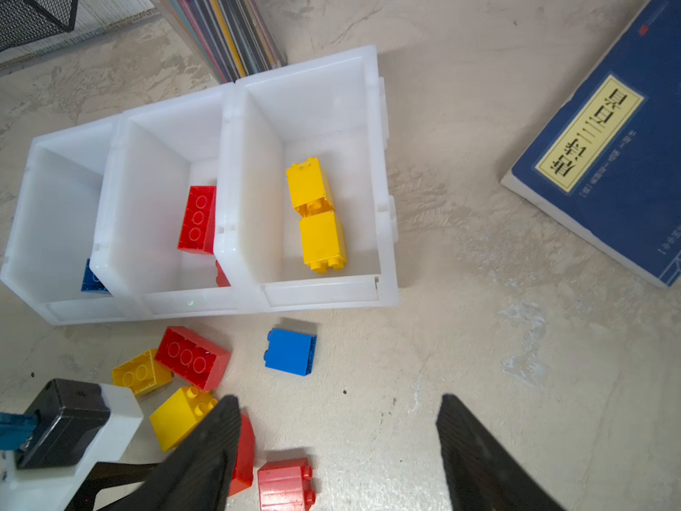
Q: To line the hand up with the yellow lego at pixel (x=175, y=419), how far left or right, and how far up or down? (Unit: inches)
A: Shift 5.5 in left and 5.6 in down.
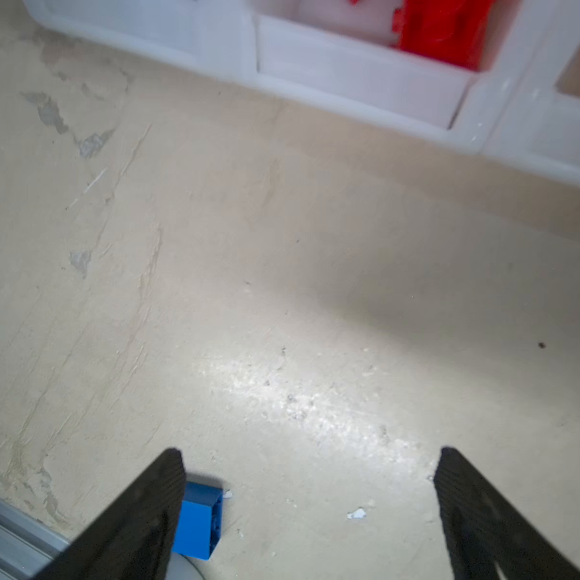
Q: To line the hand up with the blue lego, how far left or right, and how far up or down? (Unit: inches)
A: Shift 2.5 in left and 4.2 in down.
